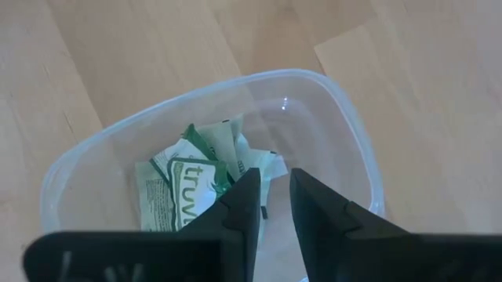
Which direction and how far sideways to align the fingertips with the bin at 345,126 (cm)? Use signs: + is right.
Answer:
+4.8
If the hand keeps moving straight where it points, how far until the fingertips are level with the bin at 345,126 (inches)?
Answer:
2.2
